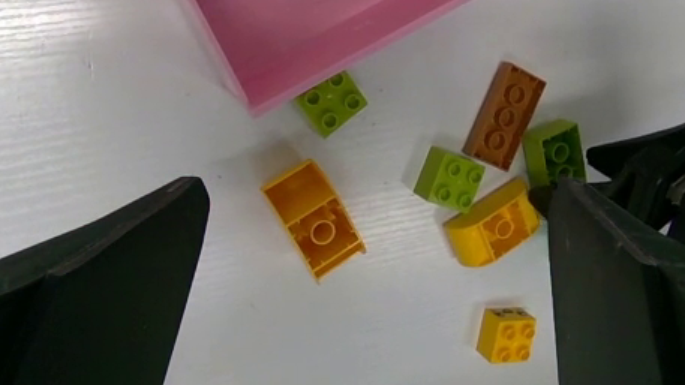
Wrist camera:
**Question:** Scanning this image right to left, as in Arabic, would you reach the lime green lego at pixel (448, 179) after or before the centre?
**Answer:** before

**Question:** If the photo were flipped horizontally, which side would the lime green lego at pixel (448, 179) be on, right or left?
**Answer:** left

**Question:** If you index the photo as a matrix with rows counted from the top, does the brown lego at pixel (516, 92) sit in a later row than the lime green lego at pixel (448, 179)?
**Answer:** no

